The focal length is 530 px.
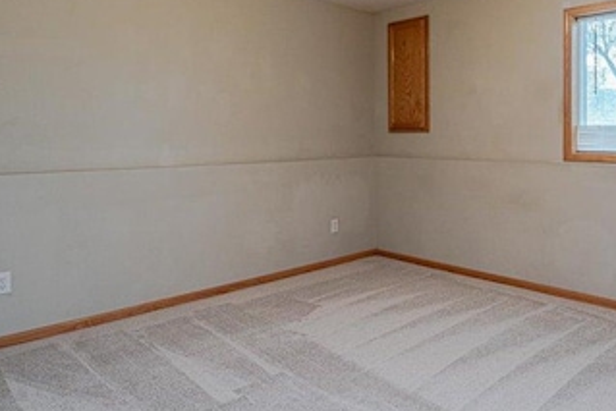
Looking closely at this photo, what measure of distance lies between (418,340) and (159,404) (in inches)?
55.2

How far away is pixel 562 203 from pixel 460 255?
1054mm

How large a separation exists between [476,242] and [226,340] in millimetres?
2203

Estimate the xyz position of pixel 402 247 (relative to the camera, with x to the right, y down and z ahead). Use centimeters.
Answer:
(92, 38, 501)

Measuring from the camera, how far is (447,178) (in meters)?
4.52

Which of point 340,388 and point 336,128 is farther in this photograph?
point 336,128

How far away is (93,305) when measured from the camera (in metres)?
3.65

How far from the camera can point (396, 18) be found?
484 centimetres

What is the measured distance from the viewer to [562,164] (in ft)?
12.1

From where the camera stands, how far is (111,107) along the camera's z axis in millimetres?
3613

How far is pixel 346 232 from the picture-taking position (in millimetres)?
5032

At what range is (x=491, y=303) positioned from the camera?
3686 mm

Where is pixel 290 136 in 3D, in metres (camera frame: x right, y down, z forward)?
(-0.13, -0.63, 4.62)

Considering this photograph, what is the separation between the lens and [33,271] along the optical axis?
3.40 m

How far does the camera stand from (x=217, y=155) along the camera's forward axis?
416 cm

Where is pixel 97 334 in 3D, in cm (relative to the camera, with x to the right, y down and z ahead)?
(-122, 74, 346)

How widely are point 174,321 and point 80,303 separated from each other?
1.90 ft

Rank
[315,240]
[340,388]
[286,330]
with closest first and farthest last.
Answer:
[340,388] < [286,330] < [315,240]

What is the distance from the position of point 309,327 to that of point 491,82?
7.83ft

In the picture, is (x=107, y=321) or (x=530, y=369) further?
(x=107, y=321)

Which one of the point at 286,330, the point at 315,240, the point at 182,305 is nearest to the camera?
the point at 286,330

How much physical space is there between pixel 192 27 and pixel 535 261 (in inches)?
123

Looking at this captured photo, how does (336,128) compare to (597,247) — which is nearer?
(597,247)
